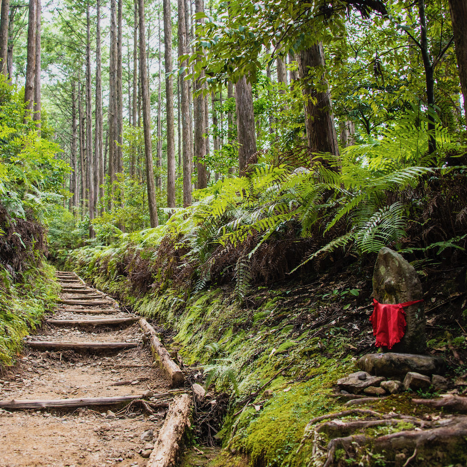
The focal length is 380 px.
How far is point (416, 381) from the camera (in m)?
1.86
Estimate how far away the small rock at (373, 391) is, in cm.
194.1
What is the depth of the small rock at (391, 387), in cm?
190.4
